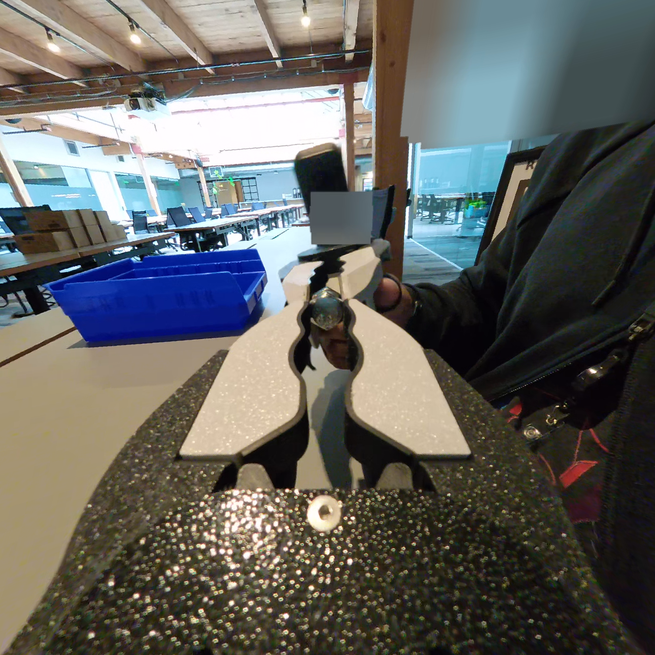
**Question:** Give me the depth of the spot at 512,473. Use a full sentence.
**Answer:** The estimated depth of the spot at 512,473 from the camera is 61 millimeters.

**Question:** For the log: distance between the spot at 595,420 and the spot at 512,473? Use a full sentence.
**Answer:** Between the spot at 595,420 and the spot at 512,473, the distance is 178 millimeters.

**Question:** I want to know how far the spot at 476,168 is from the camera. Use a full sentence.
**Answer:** In this image, the depth of the spot at 476,168 is roughly 3990 millimeters.

